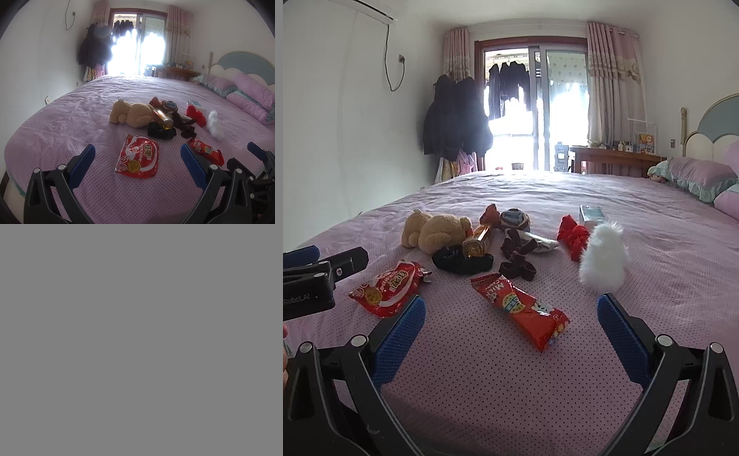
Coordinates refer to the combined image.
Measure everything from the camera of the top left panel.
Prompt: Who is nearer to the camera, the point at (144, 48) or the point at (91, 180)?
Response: point at (91, 180)

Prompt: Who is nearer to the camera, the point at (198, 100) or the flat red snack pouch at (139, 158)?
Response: flat red snack pouch at (139, 158)

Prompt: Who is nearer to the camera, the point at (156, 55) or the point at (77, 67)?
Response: point at (77, 67)

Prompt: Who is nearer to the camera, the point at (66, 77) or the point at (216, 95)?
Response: point at (216, 95)

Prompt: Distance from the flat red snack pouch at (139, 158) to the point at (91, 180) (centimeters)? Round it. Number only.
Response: 9

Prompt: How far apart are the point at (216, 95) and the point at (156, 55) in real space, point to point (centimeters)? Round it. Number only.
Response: 201

